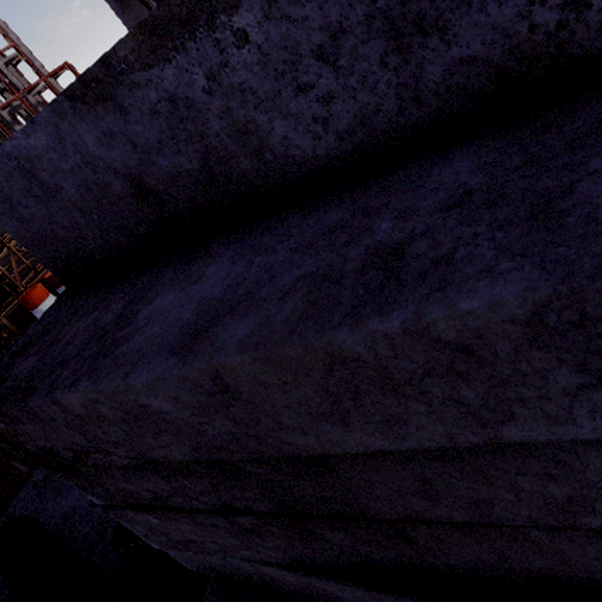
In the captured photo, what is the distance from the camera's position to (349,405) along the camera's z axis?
3.08ft

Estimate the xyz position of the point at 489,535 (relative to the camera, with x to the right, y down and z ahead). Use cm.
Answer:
(39, 48, 115)

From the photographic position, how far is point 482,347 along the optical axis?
0.73 meters

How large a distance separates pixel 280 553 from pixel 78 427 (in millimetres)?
717

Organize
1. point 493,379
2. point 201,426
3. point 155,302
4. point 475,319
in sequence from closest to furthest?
point 475,319, point 493,379, point 201,426, point 155,302

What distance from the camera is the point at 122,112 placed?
4.44 ft

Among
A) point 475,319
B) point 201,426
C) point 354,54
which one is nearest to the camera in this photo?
point 475,319

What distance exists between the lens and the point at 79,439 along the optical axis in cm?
149

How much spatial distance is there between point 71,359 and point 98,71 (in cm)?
73

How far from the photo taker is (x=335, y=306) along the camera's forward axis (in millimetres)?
870

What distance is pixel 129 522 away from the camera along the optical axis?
6.61 ft

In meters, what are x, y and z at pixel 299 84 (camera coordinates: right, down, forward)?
(0.00, -0.45, 1.12)

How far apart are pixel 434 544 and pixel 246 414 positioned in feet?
1.85

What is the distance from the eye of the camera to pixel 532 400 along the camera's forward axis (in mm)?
775

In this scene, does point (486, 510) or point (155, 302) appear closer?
point (486, 510)

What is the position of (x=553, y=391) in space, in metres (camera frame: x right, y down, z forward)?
(0.34, 0.12, 0.75)

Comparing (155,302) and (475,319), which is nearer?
(475,319)

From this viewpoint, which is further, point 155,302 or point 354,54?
point 155,302

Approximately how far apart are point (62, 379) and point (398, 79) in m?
1.06

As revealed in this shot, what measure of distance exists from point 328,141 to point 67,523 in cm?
571

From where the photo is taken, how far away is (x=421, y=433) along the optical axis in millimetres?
925

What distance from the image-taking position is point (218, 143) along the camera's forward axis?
1.31m

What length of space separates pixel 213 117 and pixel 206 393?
63cm
